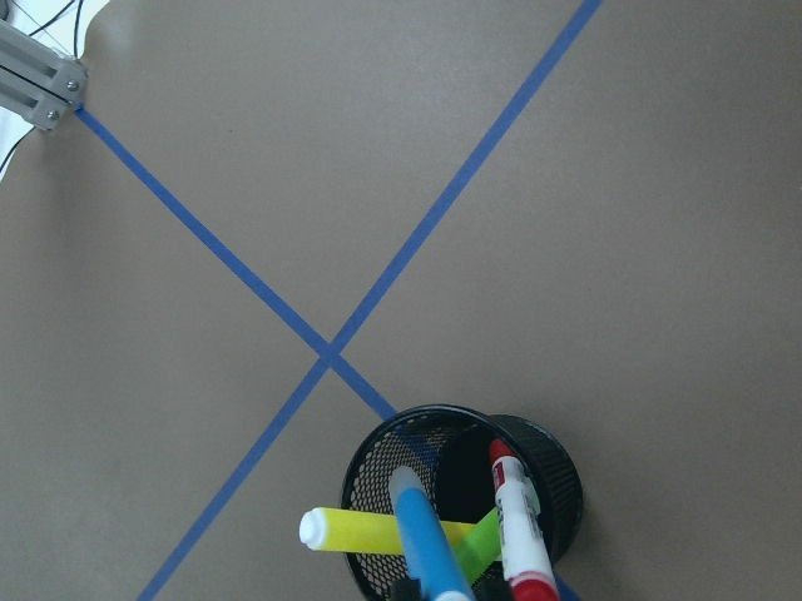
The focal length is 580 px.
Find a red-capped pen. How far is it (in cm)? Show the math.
Pixel: (514, 516)
Endpoints: (500, 534), (538, 525)
Span in the image = √((538 − 500)² + (534 − 525)²) = 39 px
Real span ≈ 1.3 cm
Depth = focal length × real span / span in the image = 580 × 1.3 / 39 = 19.3 cm
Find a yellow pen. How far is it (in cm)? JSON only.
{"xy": [370, 532], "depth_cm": 22.7}
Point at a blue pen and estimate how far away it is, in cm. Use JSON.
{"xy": [425, 542], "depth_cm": 18.6}
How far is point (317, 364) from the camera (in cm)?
37.3
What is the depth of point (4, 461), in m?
0.485
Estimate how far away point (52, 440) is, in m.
0.465
